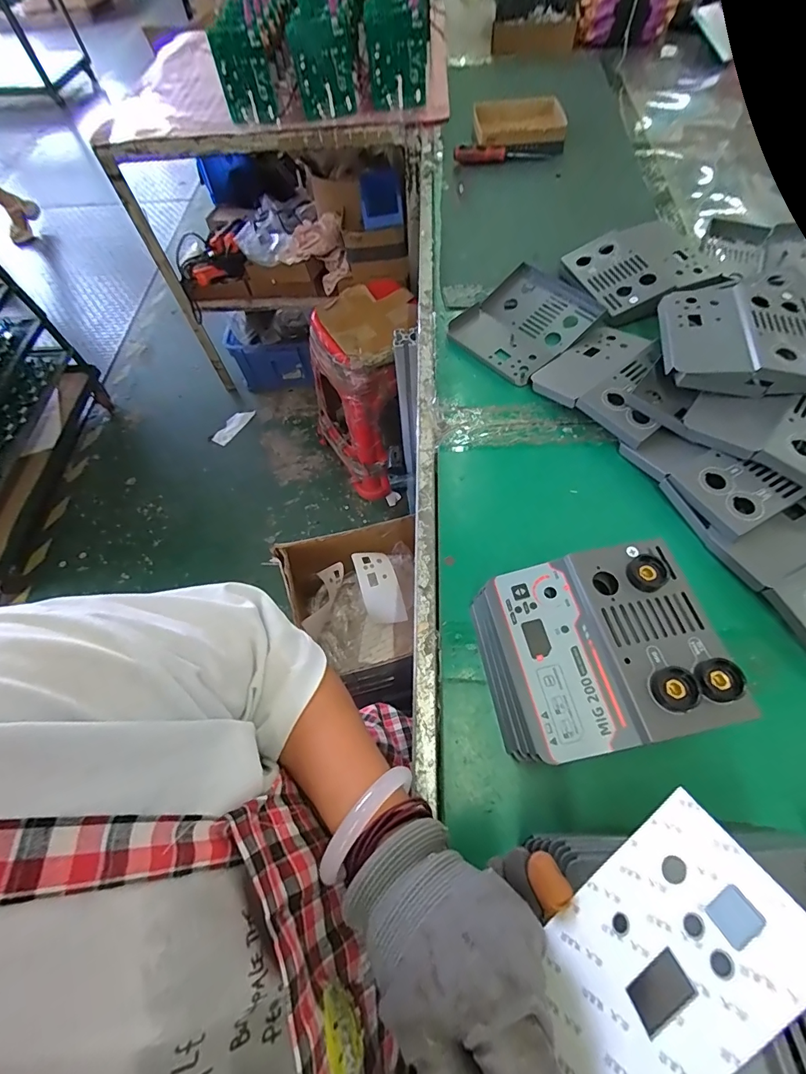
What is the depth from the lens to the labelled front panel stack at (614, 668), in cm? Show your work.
Opposite edges: (499, 732), (742, 671)
Real span parallel to the image plane ≈ 21.9 cm
Span in the image = √((742 − 499)² + (732 − 671)²) = 251 px
Focal length ≈ 430 px
Distance from the camera = focal length × real span ÷ span in the image = 430 × 21.9 ÷ 251 = 37.5 cm
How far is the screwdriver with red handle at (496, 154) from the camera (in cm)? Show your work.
Opposite edges: (453, 155), (549, 155)
Real span parallel to the image plane ≈ 19.2 cm
Span in the image = 549 − 453 = 96 px
Distance from the camera = focal length × real span ÷ span in the image = 430 × 19.2 ÷ 96 = 86.0 cm
